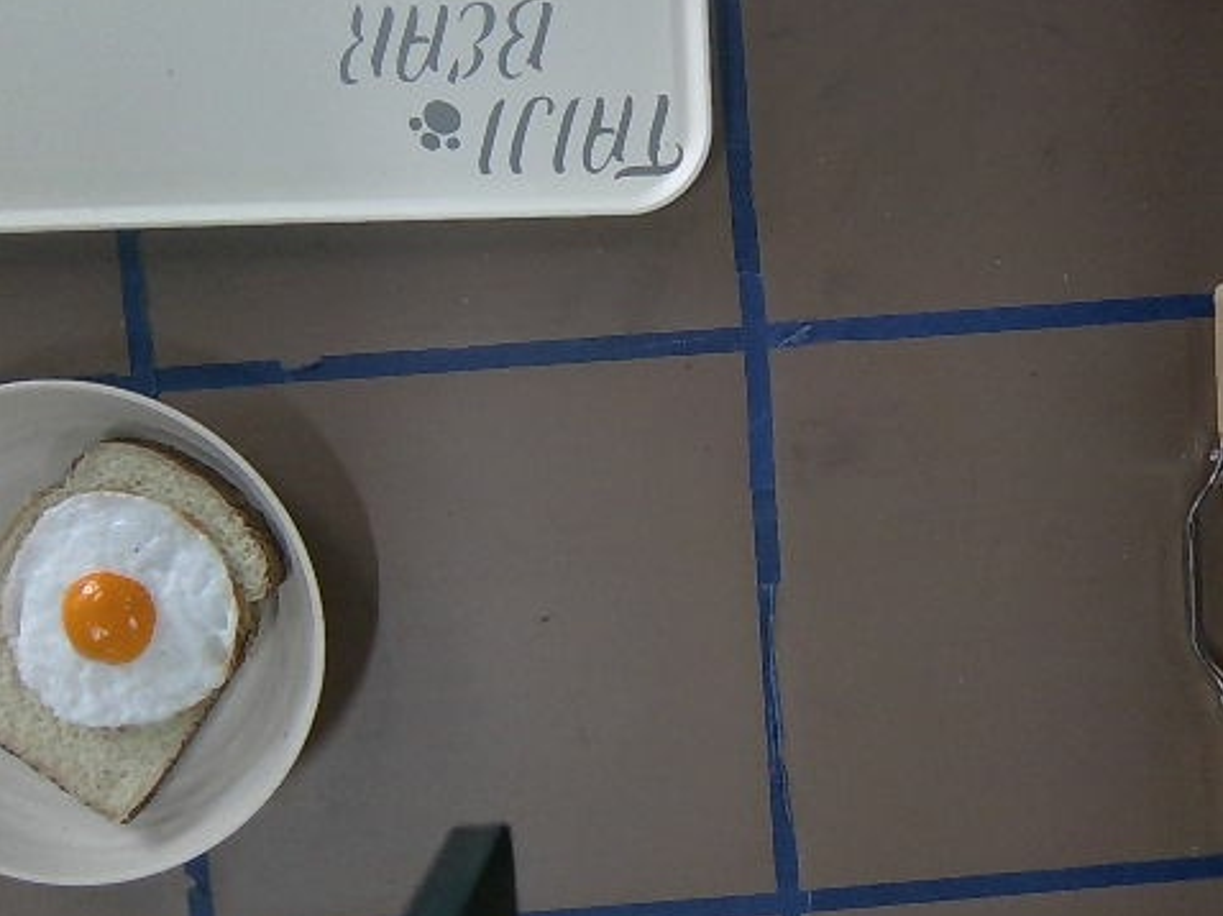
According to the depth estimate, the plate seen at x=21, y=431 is 461 millimetres from the camera.
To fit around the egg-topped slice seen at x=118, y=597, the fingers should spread 90 millimetres.
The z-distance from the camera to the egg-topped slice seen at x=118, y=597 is 452 millimetres.
